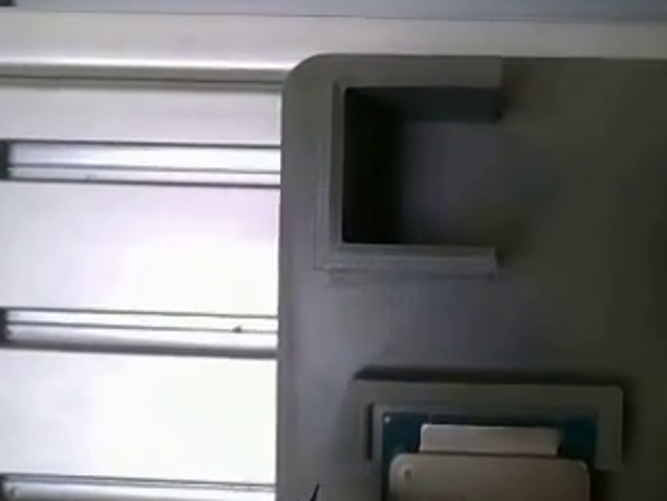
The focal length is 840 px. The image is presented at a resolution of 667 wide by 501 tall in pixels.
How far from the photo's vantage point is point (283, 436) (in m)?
0.190

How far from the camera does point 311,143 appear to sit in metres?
0.191

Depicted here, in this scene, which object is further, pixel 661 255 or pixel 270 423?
pixel 270 423

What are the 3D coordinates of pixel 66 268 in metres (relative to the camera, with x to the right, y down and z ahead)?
(-0.062, 0.004, 0.206)

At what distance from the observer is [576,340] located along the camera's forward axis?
0.181m

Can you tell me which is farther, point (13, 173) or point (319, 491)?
point (13, 173)

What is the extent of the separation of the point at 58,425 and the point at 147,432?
2.2 cm

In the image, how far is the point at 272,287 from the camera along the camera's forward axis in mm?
198

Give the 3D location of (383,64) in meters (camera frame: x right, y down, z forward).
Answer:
(0.009, -0.033, 0.152)

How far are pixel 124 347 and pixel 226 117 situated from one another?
0.059 metres

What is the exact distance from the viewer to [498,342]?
0.183 metres

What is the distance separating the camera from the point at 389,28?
19.4 centimetres

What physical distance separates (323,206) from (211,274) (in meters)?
0.057

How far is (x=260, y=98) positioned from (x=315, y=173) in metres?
0.024

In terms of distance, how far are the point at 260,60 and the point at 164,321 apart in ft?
0.213

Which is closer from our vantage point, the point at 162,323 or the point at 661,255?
the point at 661,255

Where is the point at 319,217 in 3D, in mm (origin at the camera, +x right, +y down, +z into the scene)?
(-2, -6, 152)

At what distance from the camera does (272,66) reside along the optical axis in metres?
0.199

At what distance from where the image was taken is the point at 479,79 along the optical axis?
0.148m

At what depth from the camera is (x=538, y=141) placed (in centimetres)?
18.3

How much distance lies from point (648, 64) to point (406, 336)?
0.081 m
